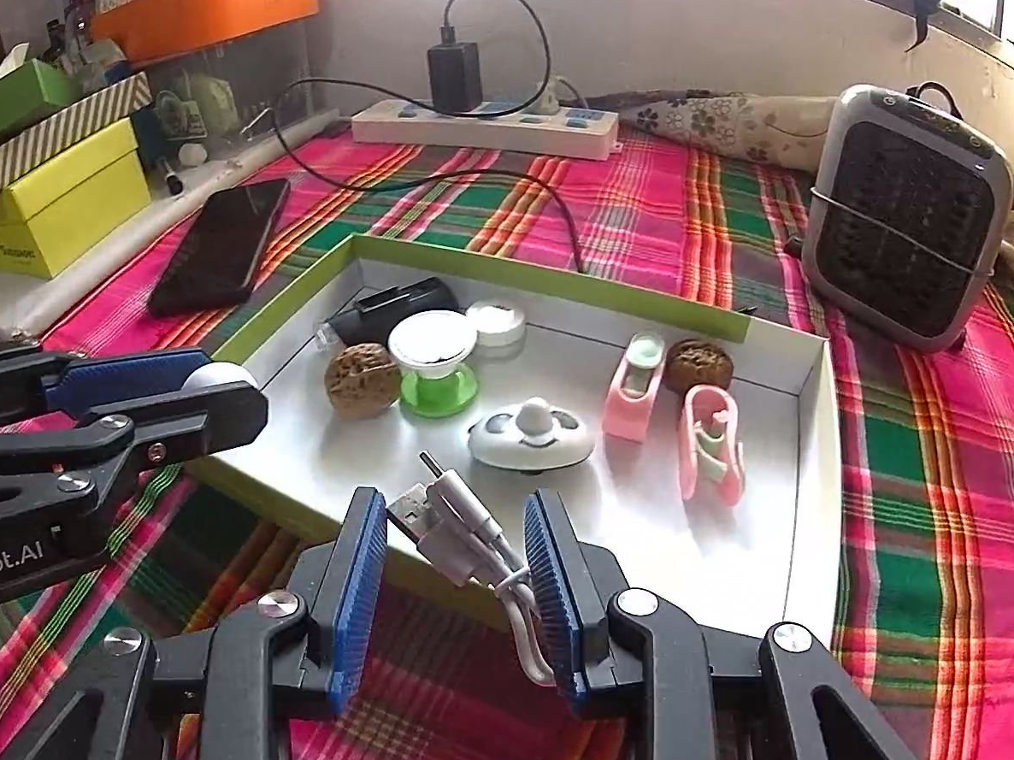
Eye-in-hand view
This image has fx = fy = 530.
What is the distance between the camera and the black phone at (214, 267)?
about 0.318 metres
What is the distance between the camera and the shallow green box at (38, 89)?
about 0.278 metres
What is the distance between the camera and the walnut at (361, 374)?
about 0.206 metres
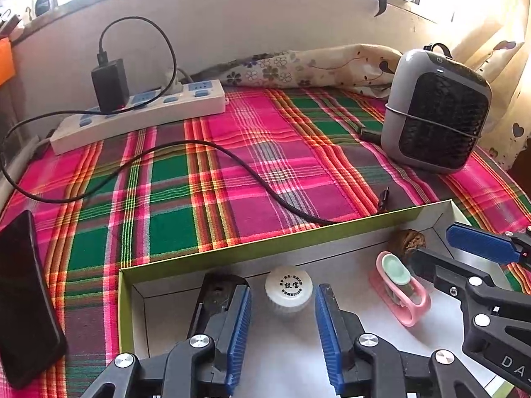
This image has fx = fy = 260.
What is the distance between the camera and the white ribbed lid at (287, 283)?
about 0.140 metres
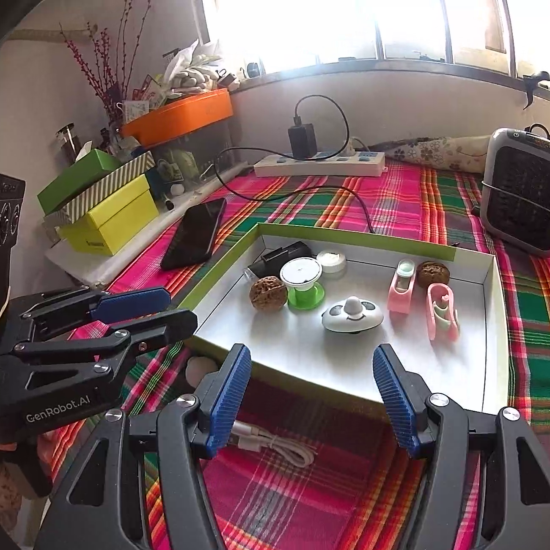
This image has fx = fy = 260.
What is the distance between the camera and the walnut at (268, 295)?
about 0.209 metres
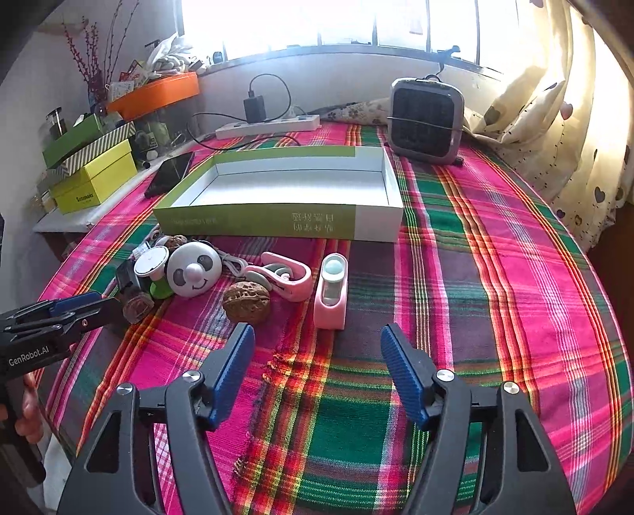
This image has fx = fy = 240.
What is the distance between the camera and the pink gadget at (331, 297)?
about 0.142 metres
